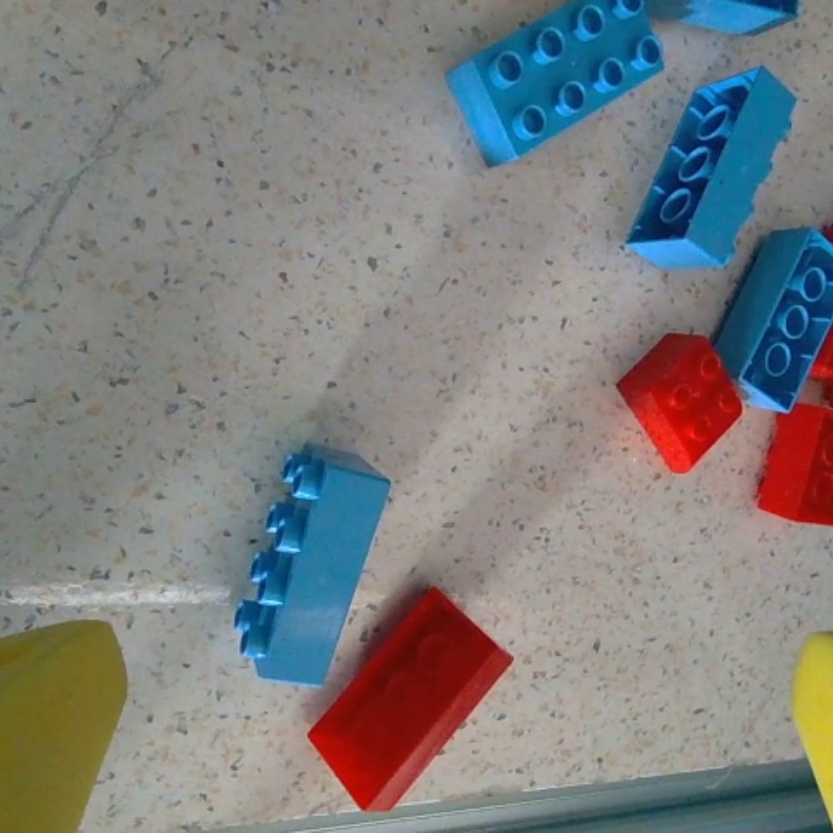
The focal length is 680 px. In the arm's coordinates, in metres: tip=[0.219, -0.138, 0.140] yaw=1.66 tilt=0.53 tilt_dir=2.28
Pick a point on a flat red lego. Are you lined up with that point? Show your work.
Flat red lego: pixel (408, 700)
Where the gripper would land: (293, 479)
Offset right in the image ≈ 0.033 m
Offset up in the image ≈ -0.076 m
Image right, in the arm's axes = (cos(yaw), sin(yaw)) = (cos(1.66), sin(1.66)) = (-0.089, 0.996)
Image up, in the arm's axes = (-sin(yaw), cos(yaw)) = (-0.996, -0.089)
Move = offset right × image right + offset up × image up = 0.033 × (-0.089, 0.996) + (-0.076) × (-0.996, -0.089) = (0.073, 0.040) m
Goal = tip + move = (0.219, -0.138) + (0.073, 0.040) = (0.292, -0.098) m
Distance to move = √(0.073² + 0.040²) = 0.083 m
Lined up (within 0.02 m)? 0.083 ≥ 0.02, so no
